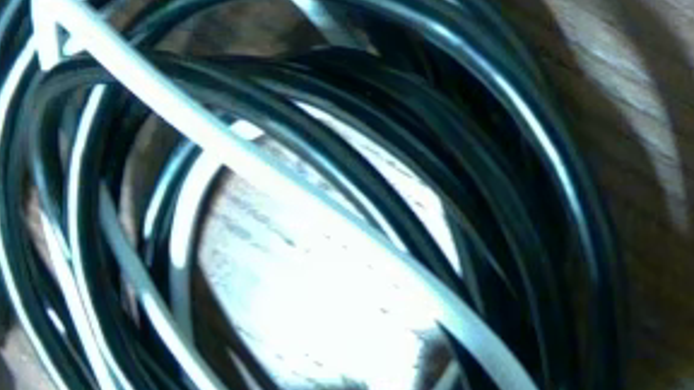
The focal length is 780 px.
**Question:** Say the depth of the surface at <331, 266>. I need it in m. Round it.
**Answer:** 0.11m.

**Question:** Say the depth of the surface at <644, 97>. I need it in m. Round it.
**Answer:** 0.09m.

**Question:** Say the depth of the surface at <215, 388>. I need it in m. Round it.
**Answer:** 0.12m.

**Question:** Say the depth of the surface at <34, 145>. I need it in m. Round it.
**Answer:** 0.12m.

**Question:** Say the depth of the surface at <131, 239>. I need it in m. Round it.
**Answer:** 0.13m.

**Question:** Say the depth of the surface at <495, 174>. I need it in m. Round it.
**Answer:** 0.09m.

**Question:** Give the depth of the surface at <504, 198> relative to the camera. I need it in m. Round it.
**Answer:** 0.09m.

**Question:** I'm wondering how far the surface at <34, 145> is from the surface at <504, 198>. I need it in m. Round it.
**Answer:** 0.07m.

